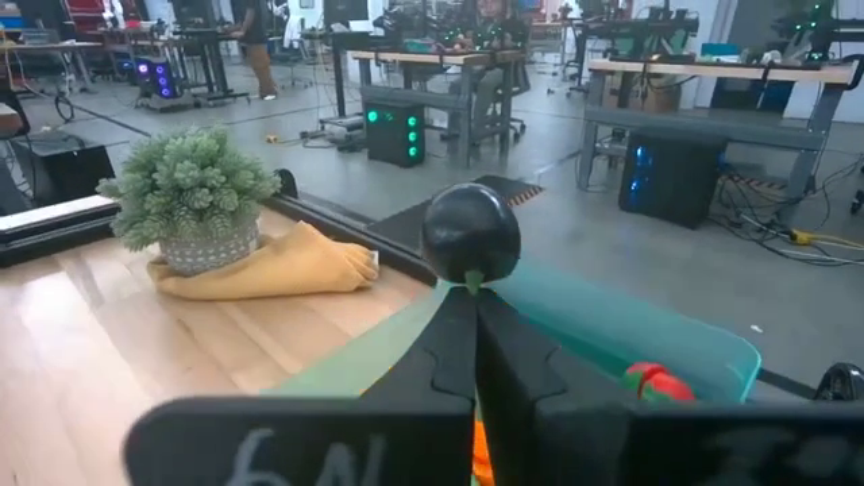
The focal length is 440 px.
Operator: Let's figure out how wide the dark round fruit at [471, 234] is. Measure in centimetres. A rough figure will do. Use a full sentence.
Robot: The width of the dark round fruit at [471, 234] is 3 centimetres.
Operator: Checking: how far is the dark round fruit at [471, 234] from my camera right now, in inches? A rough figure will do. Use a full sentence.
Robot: Along the camera's viewing axis, the dark round fruit at [471, 234] is 4 inches out.
